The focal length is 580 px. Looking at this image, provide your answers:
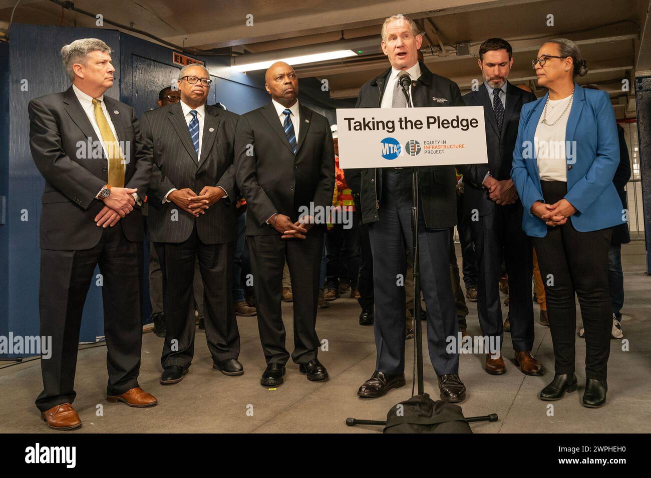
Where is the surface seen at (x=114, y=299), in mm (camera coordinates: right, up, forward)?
(-1142, -327, 3119)

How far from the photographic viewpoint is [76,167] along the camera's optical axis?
9.48 ft

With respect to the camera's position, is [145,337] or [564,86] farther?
[145,337]

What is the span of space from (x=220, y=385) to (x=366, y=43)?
5281mm

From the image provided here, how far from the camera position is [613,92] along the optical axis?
12.4 metres

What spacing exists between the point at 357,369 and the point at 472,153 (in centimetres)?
171

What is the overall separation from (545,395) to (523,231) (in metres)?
0.98

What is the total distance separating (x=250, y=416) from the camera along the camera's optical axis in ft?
9.35

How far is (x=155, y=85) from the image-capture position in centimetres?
560

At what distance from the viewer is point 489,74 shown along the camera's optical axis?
3482mm

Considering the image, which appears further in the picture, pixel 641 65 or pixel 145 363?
pixel 641 65

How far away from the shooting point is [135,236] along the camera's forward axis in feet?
10.4

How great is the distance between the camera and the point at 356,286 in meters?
7.03

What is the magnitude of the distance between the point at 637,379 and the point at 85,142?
10.8 ft

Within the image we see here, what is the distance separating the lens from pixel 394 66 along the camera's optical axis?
3004mm

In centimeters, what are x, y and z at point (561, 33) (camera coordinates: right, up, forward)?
(350, 305, 852)

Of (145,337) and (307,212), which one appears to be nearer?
(307,212)

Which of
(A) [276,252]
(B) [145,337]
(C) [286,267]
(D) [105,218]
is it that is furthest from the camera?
(C) [286,267]

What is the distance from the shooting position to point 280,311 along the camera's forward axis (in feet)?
11.7

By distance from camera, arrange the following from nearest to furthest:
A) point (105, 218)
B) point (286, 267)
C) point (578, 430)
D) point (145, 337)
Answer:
point (578, 430)
point (105, 218)
point (145, 337)
point (286, 267)

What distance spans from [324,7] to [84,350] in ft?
14.7

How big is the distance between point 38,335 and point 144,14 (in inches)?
152

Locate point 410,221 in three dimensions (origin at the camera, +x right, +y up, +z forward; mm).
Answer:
(441, 92, 2973)
